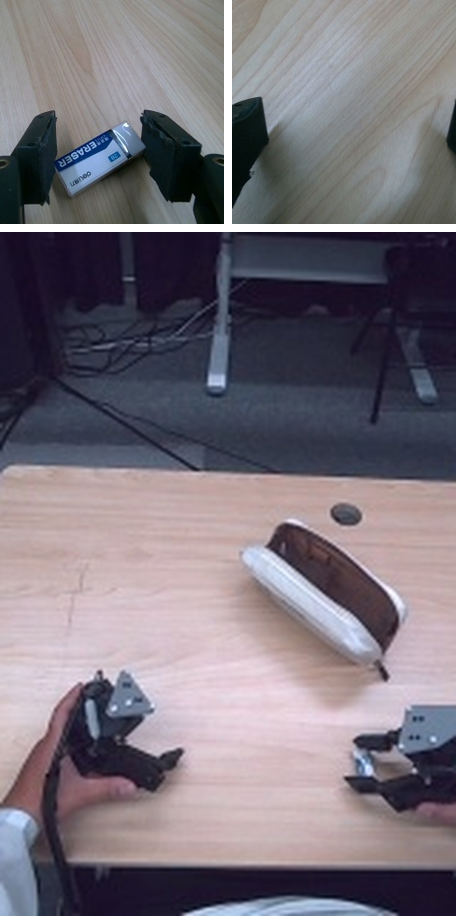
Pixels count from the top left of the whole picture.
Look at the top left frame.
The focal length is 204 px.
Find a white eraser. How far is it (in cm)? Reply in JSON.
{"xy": [97, 156], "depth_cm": 9.6}
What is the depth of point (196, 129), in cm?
11.5
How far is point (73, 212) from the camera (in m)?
0.094
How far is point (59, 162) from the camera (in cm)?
9.1
